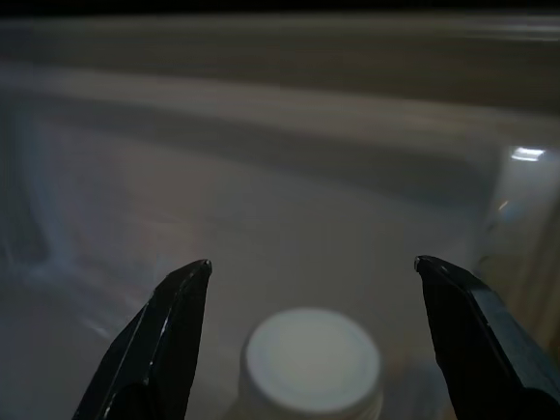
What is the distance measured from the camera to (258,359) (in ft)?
0.313

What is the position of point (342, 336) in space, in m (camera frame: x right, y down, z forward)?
(0.017, 0.034, 0.105)

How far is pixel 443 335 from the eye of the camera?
9.1 centimetres

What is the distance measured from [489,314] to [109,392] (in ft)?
0.232

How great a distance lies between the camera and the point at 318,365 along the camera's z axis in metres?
0.100

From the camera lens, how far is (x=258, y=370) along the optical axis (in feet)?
0.306

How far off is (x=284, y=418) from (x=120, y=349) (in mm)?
40

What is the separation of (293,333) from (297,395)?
0.016m

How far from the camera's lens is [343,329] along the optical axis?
10.7cm

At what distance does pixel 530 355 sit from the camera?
0.069 metres

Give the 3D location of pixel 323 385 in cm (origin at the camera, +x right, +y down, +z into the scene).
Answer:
(1.1, 4.2, 9.6)

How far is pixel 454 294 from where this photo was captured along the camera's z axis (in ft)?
0.281

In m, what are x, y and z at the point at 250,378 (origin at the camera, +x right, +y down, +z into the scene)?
(-0.007, 0.039, 0.092)

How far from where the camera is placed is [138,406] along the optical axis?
0.225 ft

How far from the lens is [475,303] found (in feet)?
0.260
